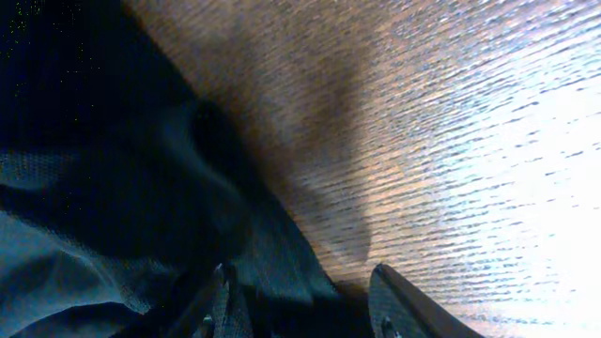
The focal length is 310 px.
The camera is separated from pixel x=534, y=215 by 8.4 centimetres.
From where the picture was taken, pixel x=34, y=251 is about 13.5 centimetres away.
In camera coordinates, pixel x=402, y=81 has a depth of 7.6 centimetres.
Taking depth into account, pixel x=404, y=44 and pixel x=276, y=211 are 6.3 centimetres apart.
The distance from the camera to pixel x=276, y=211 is 10.3 centimetres.
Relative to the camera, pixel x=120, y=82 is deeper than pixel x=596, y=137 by 2.0 centimetres.
